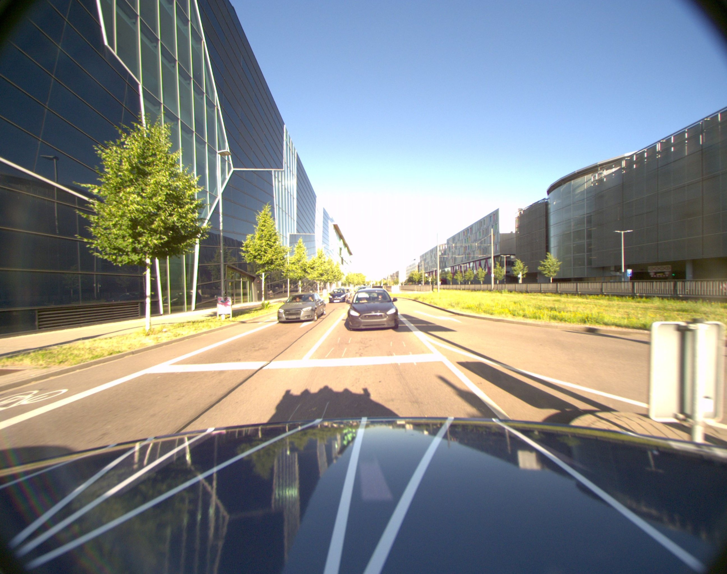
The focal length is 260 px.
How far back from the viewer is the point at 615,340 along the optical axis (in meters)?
7.11

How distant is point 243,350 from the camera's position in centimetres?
743

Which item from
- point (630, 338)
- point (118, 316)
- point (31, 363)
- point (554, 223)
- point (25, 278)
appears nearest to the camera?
point (31, 363)

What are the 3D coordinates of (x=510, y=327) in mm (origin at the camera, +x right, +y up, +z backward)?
(5493, -1423, -9604)

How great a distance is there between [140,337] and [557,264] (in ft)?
200

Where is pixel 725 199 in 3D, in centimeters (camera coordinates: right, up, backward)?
(4570, 1144, -3237)

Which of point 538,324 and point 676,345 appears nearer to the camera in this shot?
point 676,345

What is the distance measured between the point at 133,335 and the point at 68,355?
288 cm

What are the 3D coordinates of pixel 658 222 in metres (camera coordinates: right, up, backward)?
(45.92, 10.57, -39.88)

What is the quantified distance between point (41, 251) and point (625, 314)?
2364cm

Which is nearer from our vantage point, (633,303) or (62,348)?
(62,348)

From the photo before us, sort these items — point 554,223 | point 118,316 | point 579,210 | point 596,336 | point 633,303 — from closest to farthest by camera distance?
point 596,336 < point 118,316 < point 633,303 < point 579,210 < point 554,223

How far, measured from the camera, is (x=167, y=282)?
1505cm

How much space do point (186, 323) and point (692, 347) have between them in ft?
57.3

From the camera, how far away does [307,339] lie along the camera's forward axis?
8548 millimetres

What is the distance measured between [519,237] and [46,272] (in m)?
91.6

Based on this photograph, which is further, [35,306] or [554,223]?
[554,223]

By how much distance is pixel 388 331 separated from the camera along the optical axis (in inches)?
363

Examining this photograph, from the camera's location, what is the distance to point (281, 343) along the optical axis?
813 centimetres

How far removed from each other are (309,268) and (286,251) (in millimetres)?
9618

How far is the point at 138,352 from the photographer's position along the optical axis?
734cm

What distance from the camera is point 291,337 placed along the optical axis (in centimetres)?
899

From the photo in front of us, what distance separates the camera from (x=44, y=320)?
9.43m
